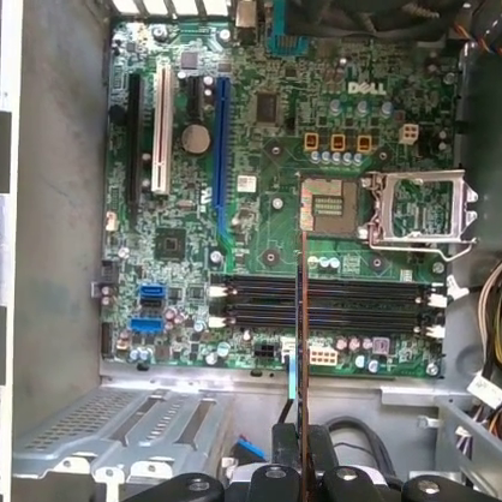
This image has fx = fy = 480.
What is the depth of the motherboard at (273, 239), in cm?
33.9
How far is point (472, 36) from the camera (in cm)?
28.8
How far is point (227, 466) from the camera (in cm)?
29.0
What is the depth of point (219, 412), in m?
0.308
